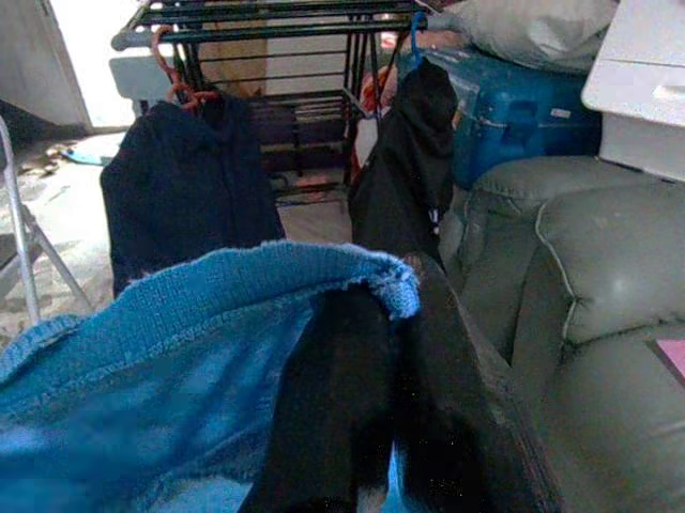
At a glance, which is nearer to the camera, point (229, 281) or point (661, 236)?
point (229, 281)

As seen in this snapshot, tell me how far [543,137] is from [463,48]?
422 mm

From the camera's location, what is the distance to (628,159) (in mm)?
820

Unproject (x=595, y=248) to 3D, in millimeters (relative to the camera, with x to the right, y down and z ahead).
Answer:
(379, -6, 640)

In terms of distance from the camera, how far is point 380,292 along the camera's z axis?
2.81 inches

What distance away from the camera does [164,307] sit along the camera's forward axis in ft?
0.260

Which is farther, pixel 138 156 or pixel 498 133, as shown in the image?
pixel 498 133

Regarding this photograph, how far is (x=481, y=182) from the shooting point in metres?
0.897

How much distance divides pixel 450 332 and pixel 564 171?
2.801 feet

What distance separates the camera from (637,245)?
0.636m

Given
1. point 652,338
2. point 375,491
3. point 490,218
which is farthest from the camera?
point 490,218

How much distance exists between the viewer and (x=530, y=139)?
0.921 metres

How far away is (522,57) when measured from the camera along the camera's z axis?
0.954 m

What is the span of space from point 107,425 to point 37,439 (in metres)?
0.014

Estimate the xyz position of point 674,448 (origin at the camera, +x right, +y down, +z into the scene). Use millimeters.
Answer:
(401, 236, 518)

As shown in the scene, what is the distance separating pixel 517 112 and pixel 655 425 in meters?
0.614

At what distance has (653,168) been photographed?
2.598 feet

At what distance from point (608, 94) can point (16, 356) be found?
0.918m

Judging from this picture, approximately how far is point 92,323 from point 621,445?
26.91 inches

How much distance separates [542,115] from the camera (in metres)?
0.899

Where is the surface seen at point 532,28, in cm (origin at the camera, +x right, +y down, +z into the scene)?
(40.1, -47.1, 90.1)

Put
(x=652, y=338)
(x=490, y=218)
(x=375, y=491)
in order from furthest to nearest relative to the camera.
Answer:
(x=490, y=218), (x=652, y=338), (x=375, y=491)
